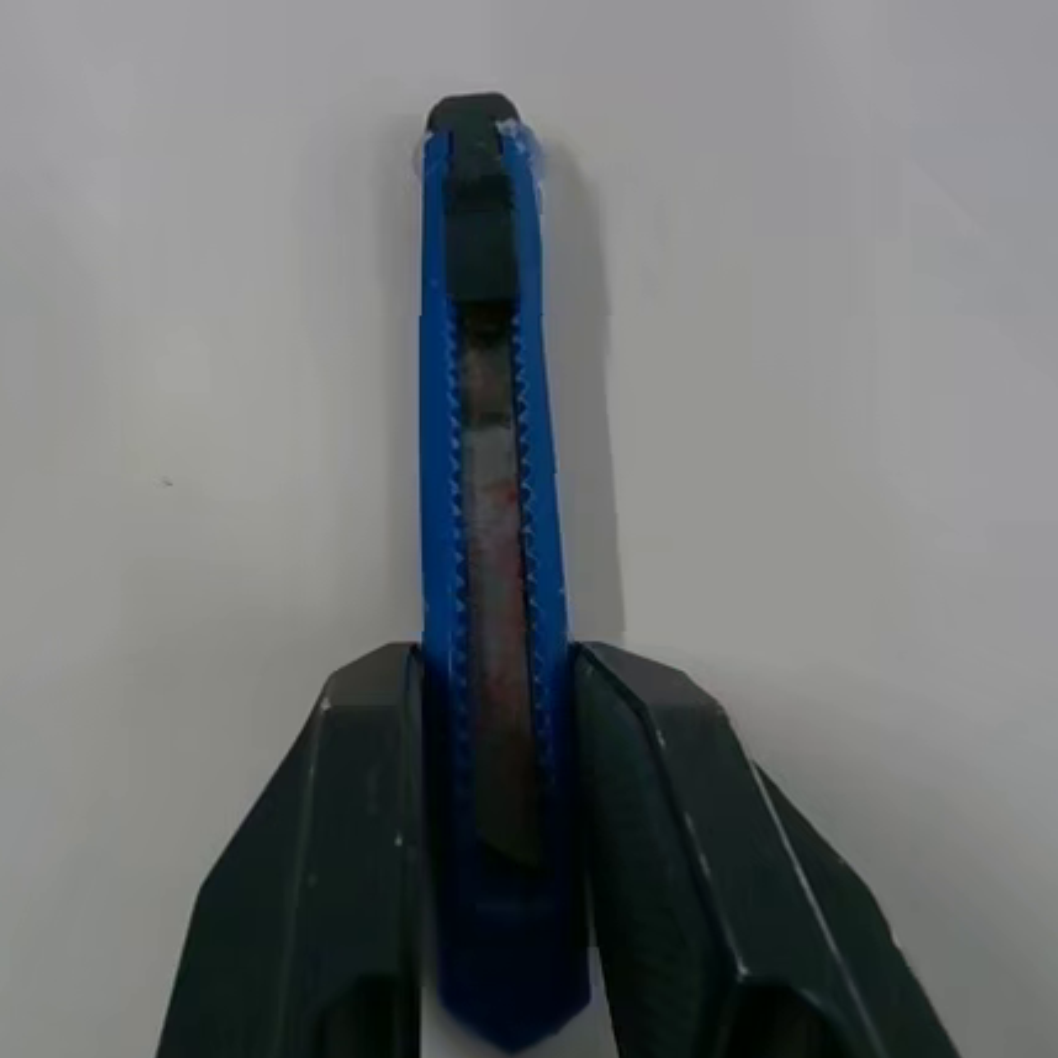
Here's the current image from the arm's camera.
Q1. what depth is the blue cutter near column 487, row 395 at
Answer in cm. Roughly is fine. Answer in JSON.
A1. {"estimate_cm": 10}

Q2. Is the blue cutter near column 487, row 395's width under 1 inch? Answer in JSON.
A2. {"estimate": true}

